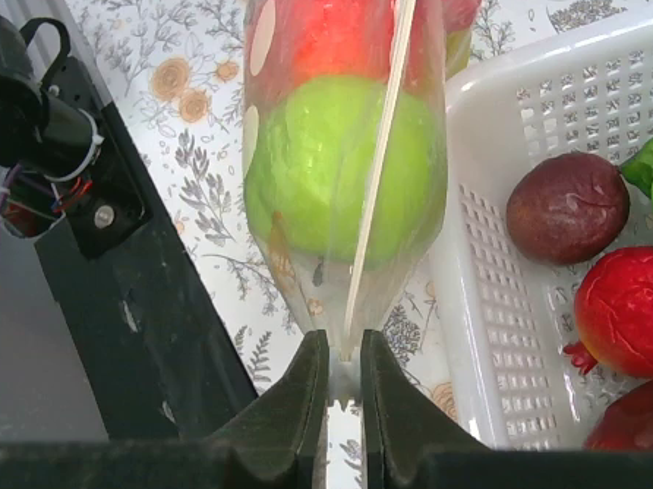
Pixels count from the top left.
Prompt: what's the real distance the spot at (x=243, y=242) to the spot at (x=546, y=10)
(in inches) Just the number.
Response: 10.3

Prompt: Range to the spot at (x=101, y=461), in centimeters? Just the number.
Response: 3.3

